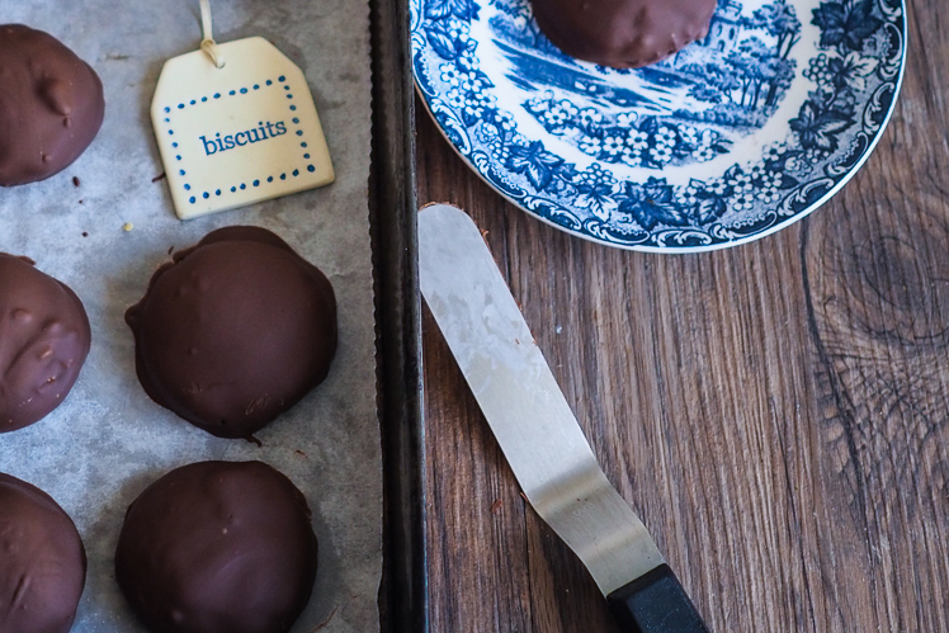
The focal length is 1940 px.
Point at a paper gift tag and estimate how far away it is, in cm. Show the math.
Pixel: (237, 128)
Edges: (156, 85), (334, 179)
Apparent span = sqrt((334 - 156)**2 + (179 - 85)**2) = 201 px
Actual span ~ 6.0 cm
Distance = focal length * actual span / apparent span = 1940 * 6.0 / 201 = 57.9 cm
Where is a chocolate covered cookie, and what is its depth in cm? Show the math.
Pixel: (234, 331)
Edges: (150, 397), (314, 265)
Apparent span = sqrt((314 - 150)**2 + (397 - 265)**2) = 211 px
Actual span ~ 6.0 cm
Distance = focal length * actual span / apparent span = 1940 * 6.0 / 211 = 55.2 cm
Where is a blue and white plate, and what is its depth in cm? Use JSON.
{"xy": [699, 99], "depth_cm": 58.5}
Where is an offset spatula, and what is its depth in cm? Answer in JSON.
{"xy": [613, 549], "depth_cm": 53.7}
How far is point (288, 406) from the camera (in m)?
0.551
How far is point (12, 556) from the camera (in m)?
0.524
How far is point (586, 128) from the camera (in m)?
0.579
